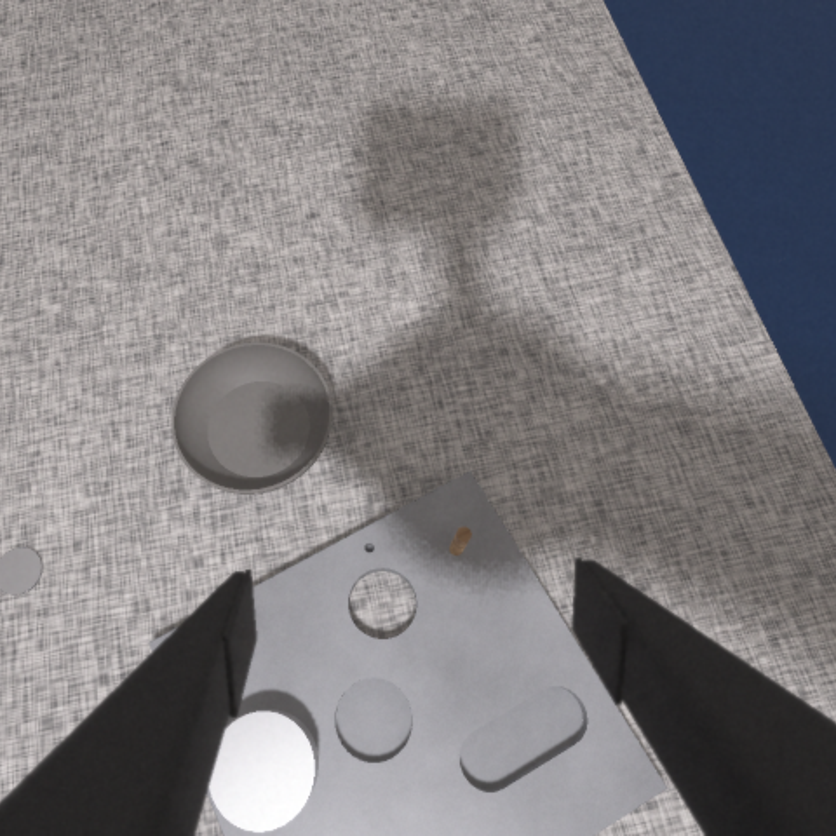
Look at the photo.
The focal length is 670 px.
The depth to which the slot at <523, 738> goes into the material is 0.8 centimetres.
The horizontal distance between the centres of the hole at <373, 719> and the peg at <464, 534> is 8.5 centimetres.
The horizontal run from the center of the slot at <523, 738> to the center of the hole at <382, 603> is 8.3 centimetres.
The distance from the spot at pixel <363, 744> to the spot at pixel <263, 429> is 15.8 centimetres.
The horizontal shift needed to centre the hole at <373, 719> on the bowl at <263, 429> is 15.2 centimetres.
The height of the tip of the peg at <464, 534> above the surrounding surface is 3.6 centimetres.
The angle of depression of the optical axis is 69°.
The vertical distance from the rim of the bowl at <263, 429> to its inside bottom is 1.9 centimetres.
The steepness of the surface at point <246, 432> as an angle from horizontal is 0°.
